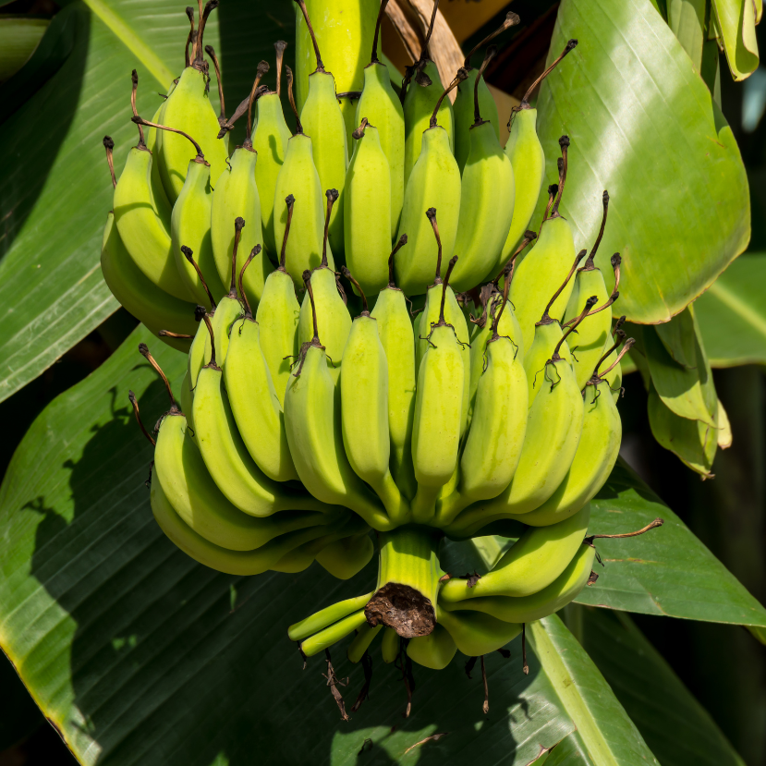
Estimate the banana stem at [407, 581]'s real width, not how big it looks in the image.
A) 0.269 m
B) 0.138 m
C) 0.071 m
D) 0.036 m
Answer: D) 0.036 m
Tell me how wide the yellow-green banana at [323, 433] is.
A) 0.032 m
B) 0.018 m
Answer: A) 0.032 m
how far is the yellow-green banana at [323, 433] from the curved banana at [399, 375] in real life
A) 0.062 m
B) 0.132 m
Answer: A) 0.062 m
How far does the curved banana at [399, 375] lie from the point of view of this shot?
A) 0.666 m
B) 0.455 m
Answer: A) 0.666 m
